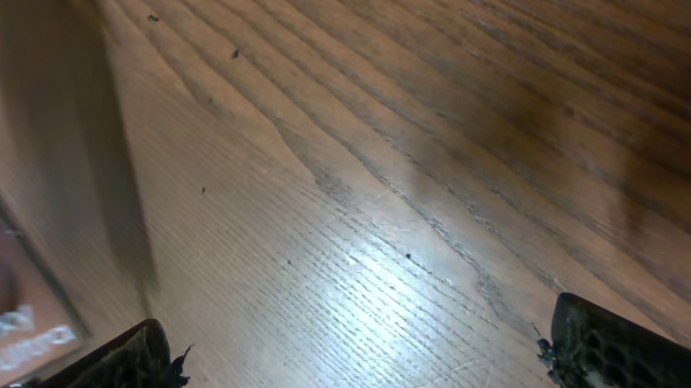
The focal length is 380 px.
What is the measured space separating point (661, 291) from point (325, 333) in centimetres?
13.3

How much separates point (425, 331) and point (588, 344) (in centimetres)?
8.8

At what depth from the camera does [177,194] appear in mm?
216

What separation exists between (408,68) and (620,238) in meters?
0.093

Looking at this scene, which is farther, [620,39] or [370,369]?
[370,369]

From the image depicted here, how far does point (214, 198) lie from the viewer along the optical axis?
204 mm

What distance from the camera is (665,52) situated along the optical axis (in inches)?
4.36

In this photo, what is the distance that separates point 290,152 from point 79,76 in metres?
0.169

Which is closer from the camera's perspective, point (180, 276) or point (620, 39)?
point (620, 39)

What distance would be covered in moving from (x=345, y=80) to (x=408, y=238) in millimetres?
70

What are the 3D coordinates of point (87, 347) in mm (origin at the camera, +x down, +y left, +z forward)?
(120, 202, 293)

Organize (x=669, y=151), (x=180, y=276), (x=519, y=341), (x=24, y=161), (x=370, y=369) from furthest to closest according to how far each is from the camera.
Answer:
(x=24, y=161) → (x=180, y=276) → (x=370, y=369) → (x=519, y=341) → (x=669, y=151)

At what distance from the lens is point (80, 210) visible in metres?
0.265

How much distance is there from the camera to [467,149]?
0.460 feet

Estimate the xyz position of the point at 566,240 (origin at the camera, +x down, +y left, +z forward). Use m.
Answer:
(0.016, -0.076, 0.130)

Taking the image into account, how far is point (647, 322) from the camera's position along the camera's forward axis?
0.123m

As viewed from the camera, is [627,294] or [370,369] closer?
[627,294]

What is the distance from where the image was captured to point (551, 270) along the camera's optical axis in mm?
134

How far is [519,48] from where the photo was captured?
128 mm

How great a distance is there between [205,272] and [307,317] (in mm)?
69

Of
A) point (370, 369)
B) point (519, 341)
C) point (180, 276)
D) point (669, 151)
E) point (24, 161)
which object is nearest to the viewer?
point (669, 151)

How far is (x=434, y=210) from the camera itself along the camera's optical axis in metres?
0.150

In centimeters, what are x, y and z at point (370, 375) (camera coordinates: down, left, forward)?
(8.5, -1.2, 17.6)
